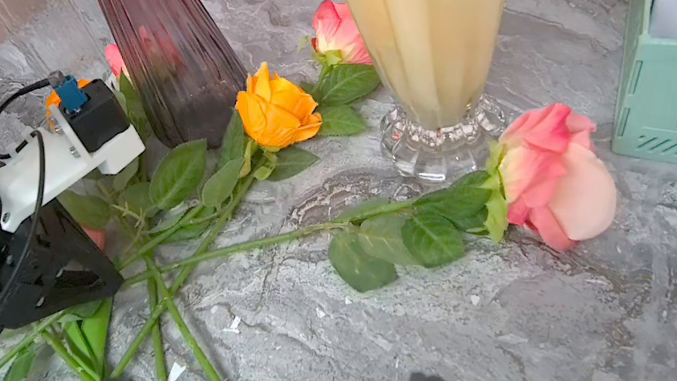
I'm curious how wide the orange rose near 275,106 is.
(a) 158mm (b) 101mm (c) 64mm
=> c
